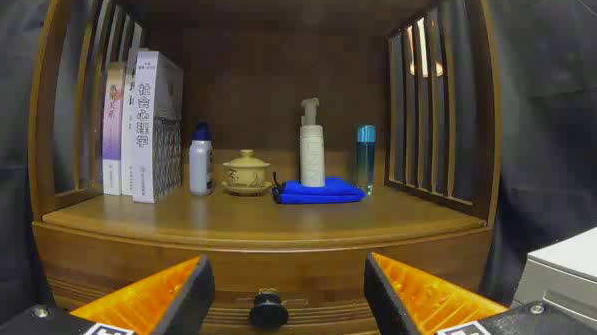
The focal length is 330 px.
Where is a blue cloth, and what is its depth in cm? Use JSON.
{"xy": [339, 191], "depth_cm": 49.9}
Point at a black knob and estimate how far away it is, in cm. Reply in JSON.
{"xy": [267, 316], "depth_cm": 24.9}
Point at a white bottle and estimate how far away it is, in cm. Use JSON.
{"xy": [312, 131], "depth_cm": 58.5}
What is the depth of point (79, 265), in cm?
27.2
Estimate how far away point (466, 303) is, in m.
0.084
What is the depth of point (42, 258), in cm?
26.7
